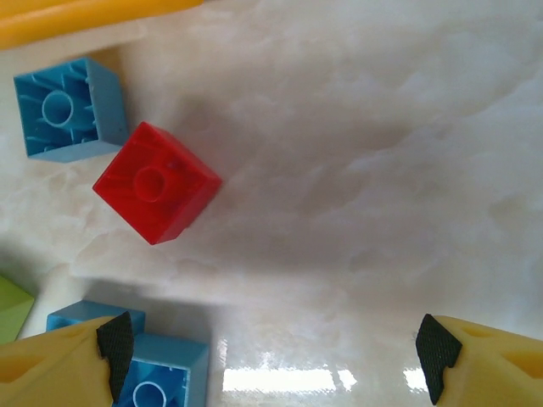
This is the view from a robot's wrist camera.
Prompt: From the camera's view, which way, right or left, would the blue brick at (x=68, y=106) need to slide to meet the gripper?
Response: right

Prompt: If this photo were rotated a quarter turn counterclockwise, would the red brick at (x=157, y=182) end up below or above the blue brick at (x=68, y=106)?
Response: above

